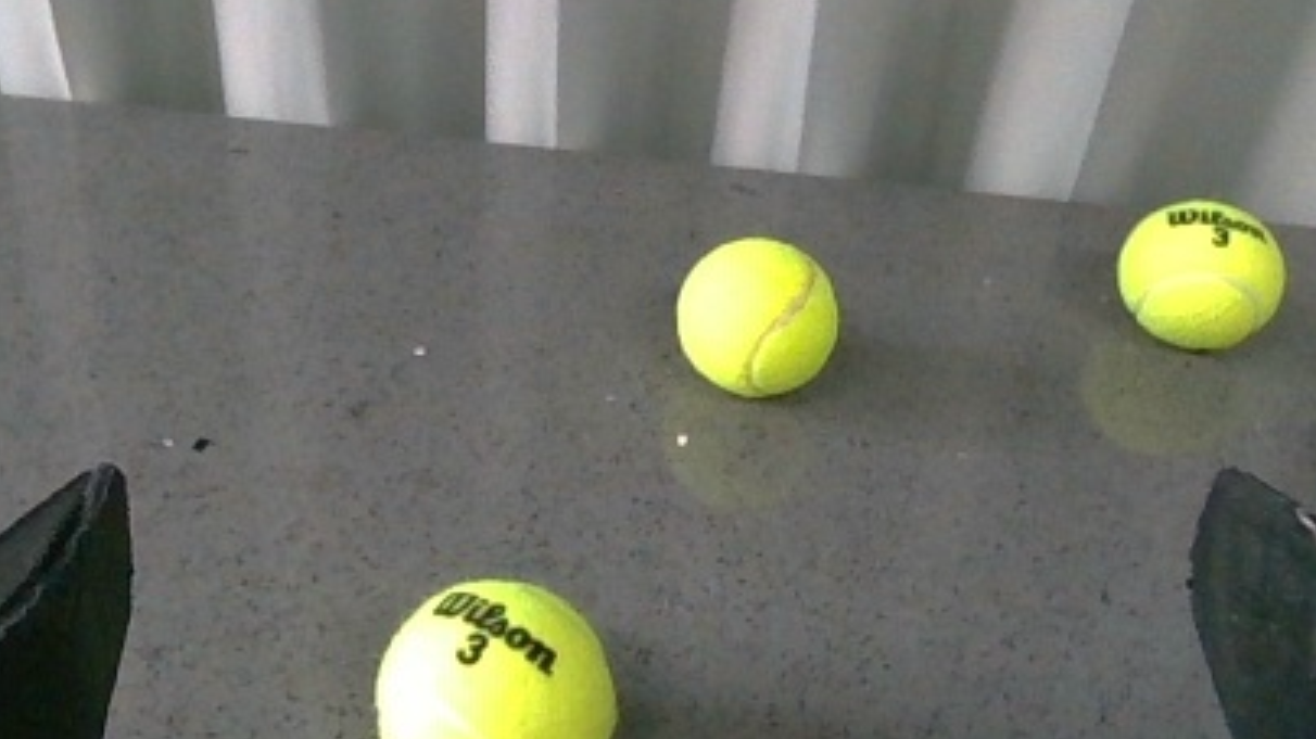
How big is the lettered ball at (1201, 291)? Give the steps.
True span: about 6.9 cm
Opposite edges: (1201, 200), (1201, 349)
Apparent span = 349 - 200 = 149 px
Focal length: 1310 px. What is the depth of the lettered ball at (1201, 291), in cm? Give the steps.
Depth = focal length * true span / apparent span = 1310 * 6.9 / 149 = 60.7 cm
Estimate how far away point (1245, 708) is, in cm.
9.2
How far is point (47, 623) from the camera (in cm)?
8.4
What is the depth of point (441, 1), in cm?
71.7
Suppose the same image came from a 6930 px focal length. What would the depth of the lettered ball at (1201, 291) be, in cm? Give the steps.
Depth = focal length * true span / apparent span = 6930 * 6.9 / 149 = 320.9 cm
